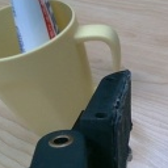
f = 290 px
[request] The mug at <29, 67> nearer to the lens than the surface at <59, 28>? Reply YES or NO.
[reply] YES
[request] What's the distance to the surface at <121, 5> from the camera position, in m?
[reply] 0.429 m
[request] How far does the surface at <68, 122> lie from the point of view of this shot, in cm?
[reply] 26.3 cm
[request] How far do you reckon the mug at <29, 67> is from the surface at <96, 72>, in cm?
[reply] 13.0 cm
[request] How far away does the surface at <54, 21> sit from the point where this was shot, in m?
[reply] 0.244 m
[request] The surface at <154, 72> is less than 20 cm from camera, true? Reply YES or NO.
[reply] NO
